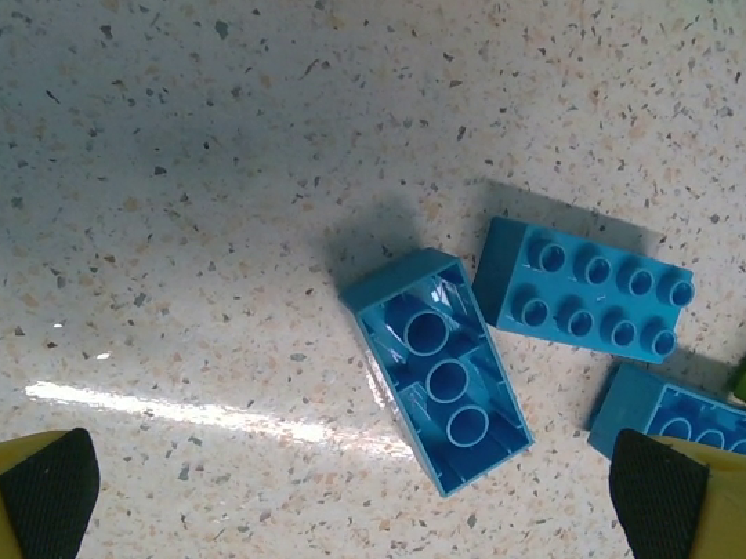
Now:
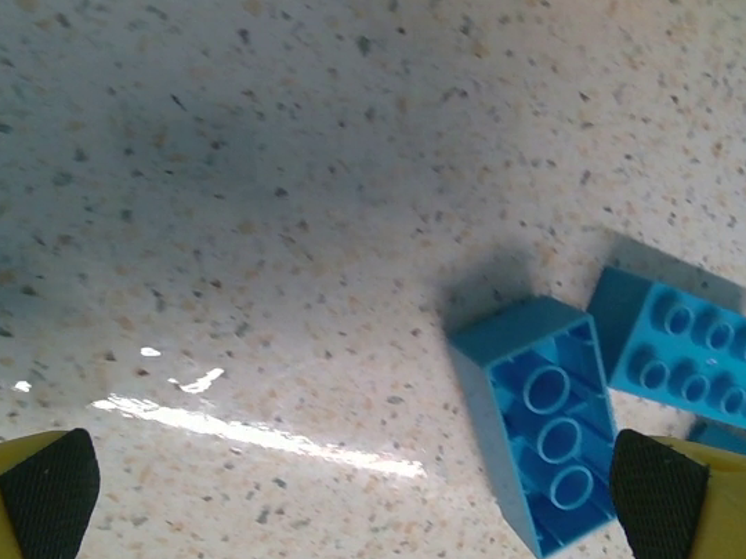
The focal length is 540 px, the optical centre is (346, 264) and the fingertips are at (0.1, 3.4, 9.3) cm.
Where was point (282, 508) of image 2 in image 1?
[201, 465]
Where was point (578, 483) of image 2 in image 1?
[473, 422]
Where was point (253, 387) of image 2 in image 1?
[158, 352]
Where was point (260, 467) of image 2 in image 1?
[174, 426]
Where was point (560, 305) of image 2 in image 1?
[439, 254]
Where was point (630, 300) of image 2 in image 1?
[512, 244]
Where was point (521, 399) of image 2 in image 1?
[402, 343]
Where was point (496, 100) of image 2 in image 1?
[359, 68]
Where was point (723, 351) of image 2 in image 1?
[605, 285]
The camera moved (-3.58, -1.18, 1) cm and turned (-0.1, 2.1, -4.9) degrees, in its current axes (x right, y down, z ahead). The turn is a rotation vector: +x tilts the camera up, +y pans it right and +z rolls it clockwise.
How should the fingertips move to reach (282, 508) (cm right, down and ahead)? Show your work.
Same point in image 1: (201, 465)
Lens distortion: small
Without the rotation = (201, 465) rotated by (0.1, -2.1, 4.9) degrees = (163, 452)
Disparity in x = 163 - 282 = -119 px
Pixels from centre = 163 - 346 = -183 px
Depth = (focal length × move right - pixels from centre × move ahead) / disparity = (540 × (-3.58) - (-183) × 1) / (-119) = (-1933.2 - (-183)) / (-119) = -1750.2 / (-119) = 14.7 cm
Right of the camera = (x - centre x) × depth / focal length = (282 - 346) × 14.7 / 540 = -1.7 cm
Down from the camera = (y - centre y) × depth / focal length = (508 - 264) × 14.7 / 540 = 6.6 cm
Offset = (right, down, depth) - fingertips = (-1.7, 6.6, 14.7) - (0.1, 3.4, 9.3) = (-1.8, 3.2, 5.4) cm
Between the fingers? no
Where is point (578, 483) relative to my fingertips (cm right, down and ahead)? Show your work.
Same point in image 1: (473, 422)
Lens distortion: small
Without the rotation = (473, 422) rotated by (0.1, -2.1, 4.9) degrees = (438, 429)
Disparity in x = 438 - 578 = -140 px
Pixels from centre = 438 - 346 = 92 px
Depth = (focal length × move right - pixels from centre × move ahead) / disparity = (540 × (-3.58) - 92 × 1) / (-140) = (-1933.2 - 92) / (-140) = -2025.2 / (-140) = 14.5 cm
Right of the camera = (x - centre x) × depth / focal length = (578 - 346) × 14.5 / 540 = 6.2 cm
Down from the camera = (y - centre y) × depth / focal length = (483 - 264) × 14.5 / 540 = 5.9 cm
Offset = (right, down, depth) - fingertips = (6.2, 5.9, 14.5) - (0.1, 3.4, 9.3) = (6.1, 2.5, 5.2) cm
Between the fingers? no
